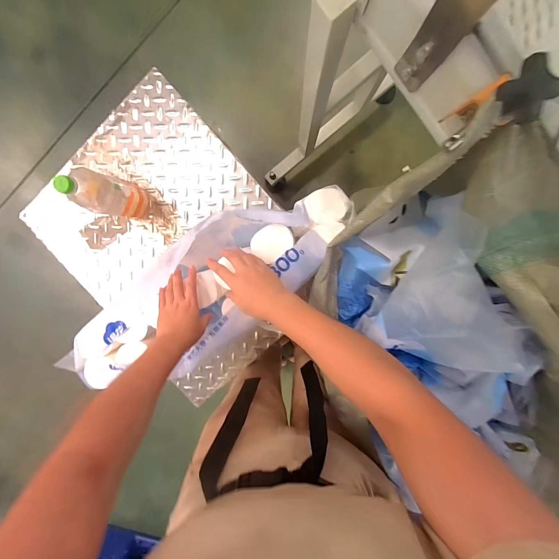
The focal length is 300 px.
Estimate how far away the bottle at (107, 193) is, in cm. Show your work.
Edge pixels: (52, 178), (149, 209)
True size ~ 20.6 cm
Size in pixels = sqrt((149 - 52)**2 + (209 - 178)**2) = 102 px
Distance = focal length * true size / size in pixels = 300 * 20.6 / 102 = 60.6 cm
